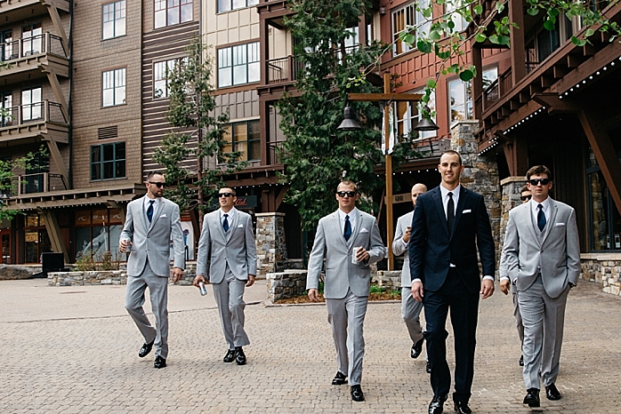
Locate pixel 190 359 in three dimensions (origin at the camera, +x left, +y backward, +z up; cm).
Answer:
(142, -813, -182)

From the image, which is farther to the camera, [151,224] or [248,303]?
[248,303]

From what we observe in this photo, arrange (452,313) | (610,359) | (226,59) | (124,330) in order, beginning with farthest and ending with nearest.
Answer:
(226,59) → (124,330) → (610,359) → (452,313)

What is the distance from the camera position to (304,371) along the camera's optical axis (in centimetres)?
716

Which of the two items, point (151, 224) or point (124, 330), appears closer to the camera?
point (151, 224)

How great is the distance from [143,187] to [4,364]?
23361 mm

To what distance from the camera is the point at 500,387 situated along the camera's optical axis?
6.08 m

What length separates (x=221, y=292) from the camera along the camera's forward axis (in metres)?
8.01

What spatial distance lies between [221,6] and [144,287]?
85.3 feet

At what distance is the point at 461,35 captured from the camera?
5068mm

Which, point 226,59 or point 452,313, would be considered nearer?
point 452,313

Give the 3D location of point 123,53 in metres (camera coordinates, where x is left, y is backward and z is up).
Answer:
(9.19, -34.21, 7.56)

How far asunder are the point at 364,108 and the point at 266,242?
8.05 metres

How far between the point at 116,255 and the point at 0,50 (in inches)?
559

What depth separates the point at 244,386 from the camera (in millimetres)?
6405

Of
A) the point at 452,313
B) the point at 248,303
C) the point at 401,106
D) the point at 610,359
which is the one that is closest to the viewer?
the point at 452,313

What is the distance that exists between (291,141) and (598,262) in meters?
10.1

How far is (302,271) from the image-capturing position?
645 inches

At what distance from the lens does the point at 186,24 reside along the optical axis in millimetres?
32609

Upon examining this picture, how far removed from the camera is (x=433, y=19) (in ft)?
17.3

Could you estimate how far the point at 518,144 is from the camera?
59.4 ft

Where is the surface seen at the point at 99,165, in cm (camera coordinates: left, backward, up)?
(1048, -3448, 204)

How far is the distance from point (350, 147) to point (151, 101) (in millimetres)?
15665
